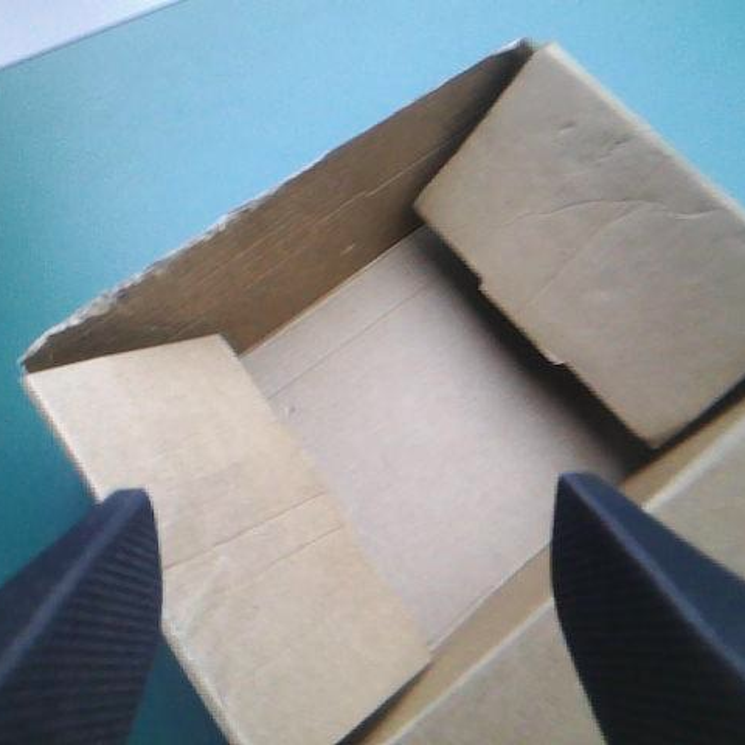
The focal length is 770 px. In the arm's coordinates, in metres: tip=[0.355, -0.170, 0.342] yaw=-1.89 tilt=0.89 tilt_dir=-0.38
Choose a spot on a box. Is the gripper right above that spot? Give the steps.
Box: pixel (346, 433)
Going straight down, the gripper lands at: (323, 674)
Offset right in the picture ≈ 0.016 m
Offset up in the picture ≈ 0.123 m
Picture right, in the arm's axes = (cos(yaw), sin(yaw)) = (cos(-1.89), sin(-1.89)) = (-0.314, -0.949)
Picture up, in the arm's axes = (-sin(yaw), cos(yaw)) = (0.949, -0.314)
Move = offset right × picture right + offset up × picture up = 0.016 × (-0.314, -0.949) + 0.123 × (0.949, -0.314) = (0.112, -0.054) m
Target = tip + move = (0.355, -0.170) + (0.112, -0.054) = (0.467, -0.224) m
Length of the move = √(0.112² + (-0.054)²) = 0.124 m
Lined up (within 0.02 m)? 0.124 ≥ 0.02, so no
